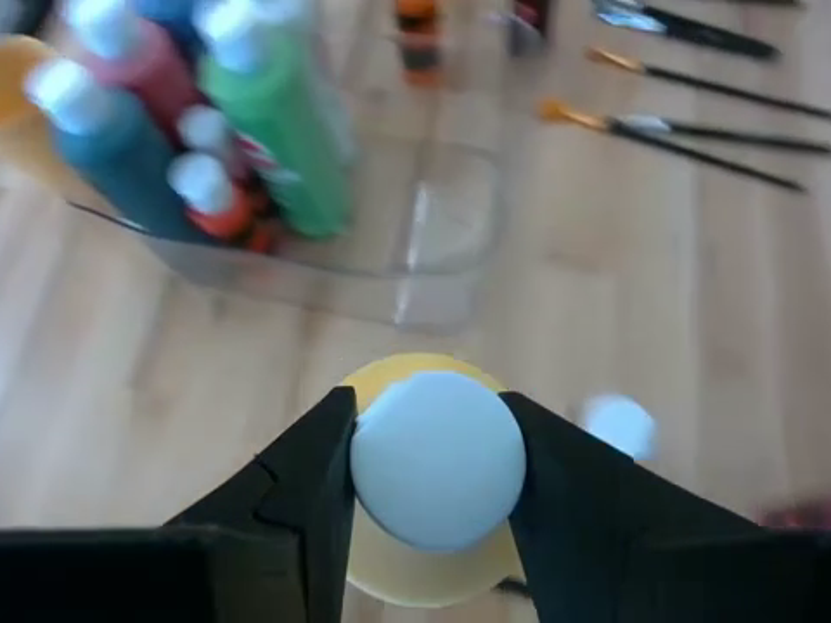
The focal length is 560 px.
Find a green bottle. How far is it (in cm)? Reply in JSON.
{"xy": [257, 77], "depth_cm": 27.6}
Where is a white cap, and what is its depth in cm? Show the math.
Pixel: (64, 89)
Endpoints: (49, 117), (90, 76)
Size in pixels = √((90 - 49)² + (117 - 76)²) = 58 px
Physical size ≈ 2.8 cm
Distance = focal length · physical size / size in pixels = 560 · 2.8 / 58 = 27.0 cm
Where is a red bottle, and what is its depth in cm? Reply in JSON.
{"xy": [134, 61], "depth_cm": 29.5}
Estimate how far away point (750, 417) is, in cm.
30.9
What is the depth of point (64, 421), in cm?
37.7
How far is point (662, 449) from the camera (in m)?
0.31
